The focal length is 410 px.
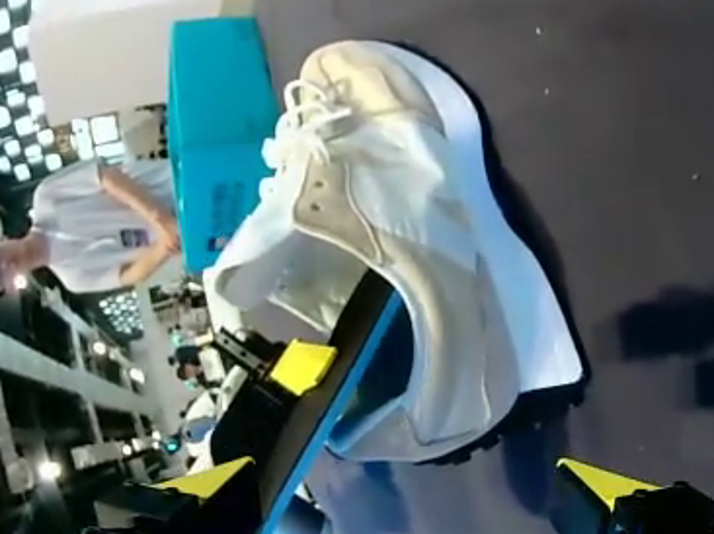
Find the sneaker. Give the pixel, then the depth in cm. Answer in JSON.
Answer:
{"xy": [410, 256], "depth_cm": 17.1}

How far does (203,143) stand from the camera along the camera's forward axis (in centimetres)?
46.8

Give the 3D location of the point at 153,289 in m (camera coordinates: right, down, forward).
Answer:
(-3.862, 0.319, 7.075)

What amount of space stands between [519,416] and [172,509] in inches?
8.47

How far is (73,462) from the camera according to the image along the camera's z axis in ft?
17.643

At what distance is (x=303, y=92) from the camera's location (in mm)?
236

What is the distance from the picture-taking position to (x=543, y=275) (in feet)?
0.620

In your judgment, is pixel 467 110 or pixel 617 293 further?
pixel 467 110

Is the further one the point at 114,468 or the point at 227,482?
the point at 114,468

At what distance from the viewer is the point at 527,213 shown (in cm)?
20.0

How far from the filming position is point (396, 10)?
10.37 inches

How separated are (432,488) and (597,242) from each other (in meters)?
0.292

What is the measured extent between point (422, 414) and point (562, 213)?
11.6cm

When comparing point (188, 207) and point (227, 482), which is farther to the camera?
point (188, 207)

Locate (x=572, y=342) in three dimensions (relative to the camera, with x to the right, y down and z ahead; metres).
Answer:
(0.104, 0.035, 0.177)

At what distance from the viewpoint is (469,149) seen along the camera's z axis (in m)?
0.211

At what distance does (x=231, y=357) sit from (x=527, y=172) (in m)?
0.223

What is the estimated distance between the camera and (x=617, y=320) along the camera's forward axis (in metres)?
0.159
